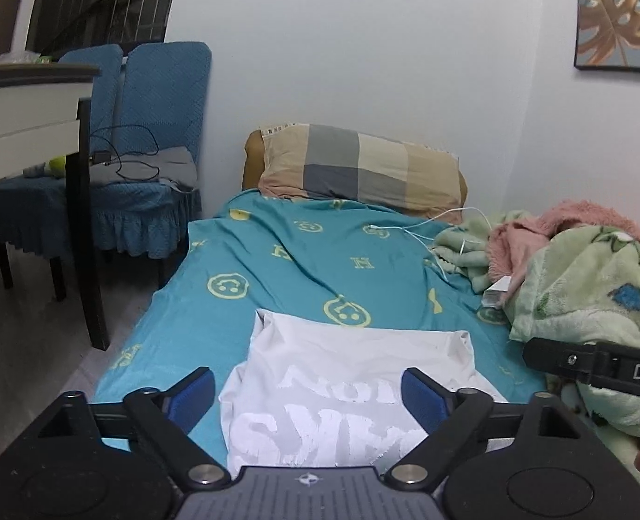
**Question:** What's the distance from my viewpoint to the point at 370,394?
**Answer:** 30.2 cm.

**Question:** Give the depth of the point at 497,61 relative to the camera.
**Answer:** 117.8 cm.

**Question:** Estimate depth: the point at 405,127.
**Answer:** 130.8 cm.

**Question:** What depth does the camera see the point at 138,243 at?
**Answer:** 101.0 cm.

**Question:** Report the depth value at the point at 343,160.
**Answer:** 110.7 cm.

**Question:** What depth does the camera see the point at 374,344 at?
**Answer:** 42.1 cm.

